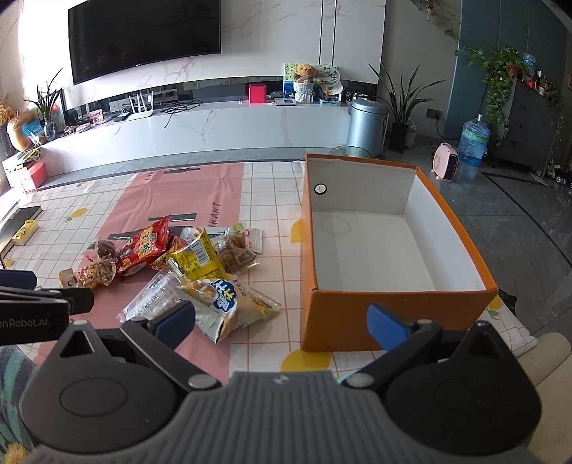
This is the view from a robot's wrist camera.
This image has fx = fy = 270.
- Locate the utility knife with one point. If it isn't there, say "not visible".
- not visible
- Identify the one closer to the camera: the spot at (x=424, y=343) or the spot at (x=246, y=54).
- The spot at (x=424, y=343).
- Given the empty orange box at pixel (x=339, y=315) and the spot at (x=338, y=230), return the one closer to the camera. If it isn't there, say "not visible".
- The empty orange box at pixel (x=339, y=315).
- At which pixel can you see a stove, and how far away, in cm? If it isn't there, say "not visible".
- not visible
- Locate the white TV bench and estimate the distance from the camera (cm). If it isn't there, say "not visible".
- (x=215, y=132), 168 cm
